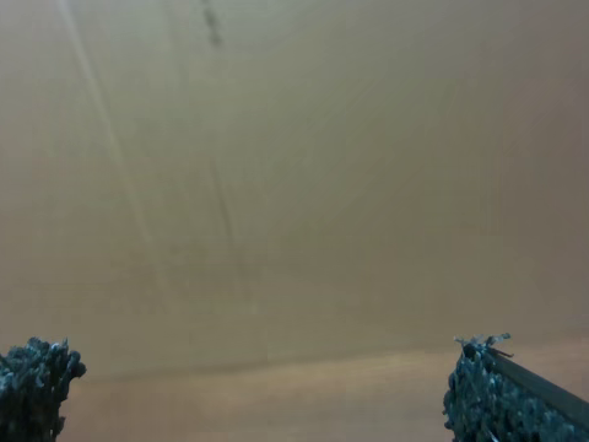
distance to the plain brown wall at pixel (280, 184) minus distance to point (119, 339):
-0.129 m
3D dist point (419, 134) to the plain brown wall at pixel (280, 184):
0.191 m
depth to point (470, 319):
0.613 m
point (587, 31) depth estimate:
0.459 m
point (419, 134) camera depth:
0.515 m
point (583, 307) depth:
0.591 m
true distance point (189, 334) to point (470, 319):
0.446 m
